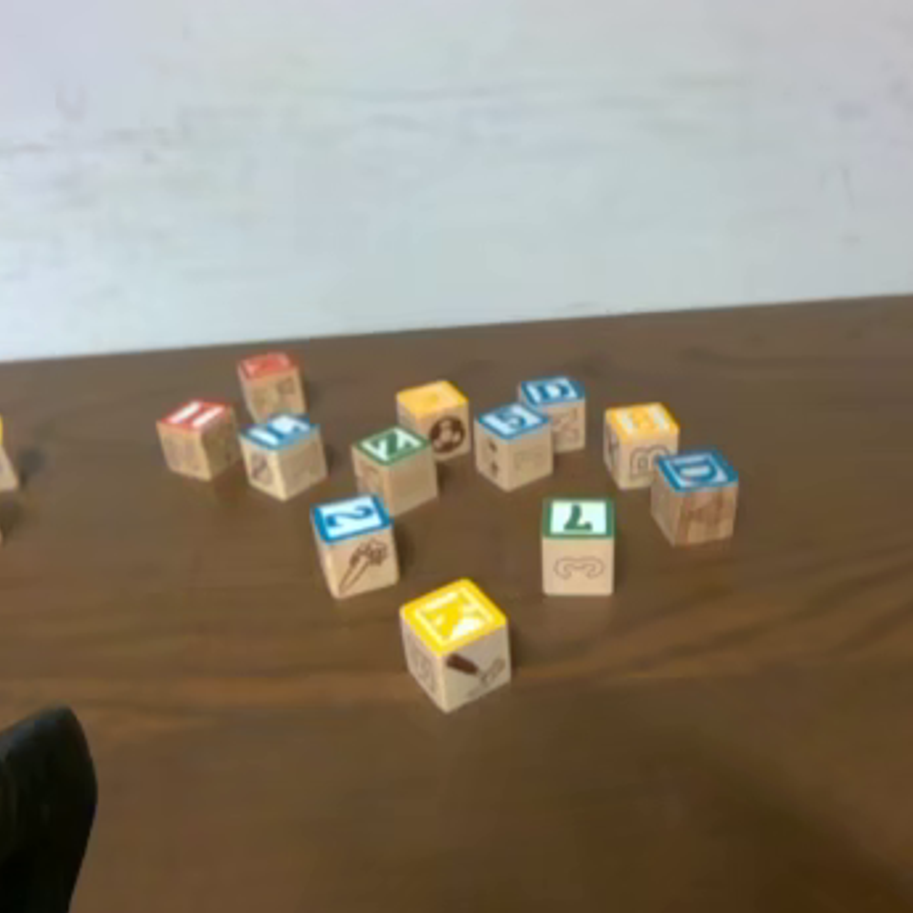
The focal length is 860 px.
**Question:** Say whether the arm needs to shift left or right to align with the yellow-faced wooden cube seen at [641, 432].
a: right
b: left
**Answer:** a

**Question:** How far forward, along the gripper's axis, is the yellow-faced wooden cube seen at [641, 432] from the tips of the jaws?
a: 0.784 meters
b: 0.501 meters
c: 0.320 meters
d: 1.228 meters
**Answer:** c

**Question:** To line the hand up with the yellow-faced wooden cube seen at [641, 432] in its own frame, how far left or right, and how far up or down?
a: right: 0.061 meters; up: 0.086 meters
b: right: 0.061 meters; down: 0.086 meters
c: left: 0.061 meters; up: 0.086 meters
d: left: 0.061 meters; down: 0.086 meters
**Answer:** b

